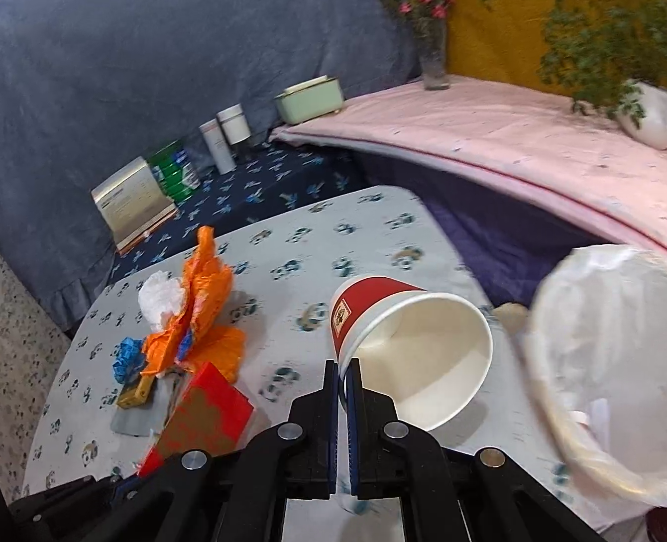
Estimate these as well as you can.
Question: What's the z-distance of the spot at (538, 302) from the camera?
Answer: Maybe 20.3 cm.

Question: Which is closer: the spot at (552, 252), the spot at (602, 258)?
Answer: The spot at (602, 258) is nearer the lens.

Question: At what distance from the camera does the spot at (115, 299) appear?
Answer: About 49.1 cm.

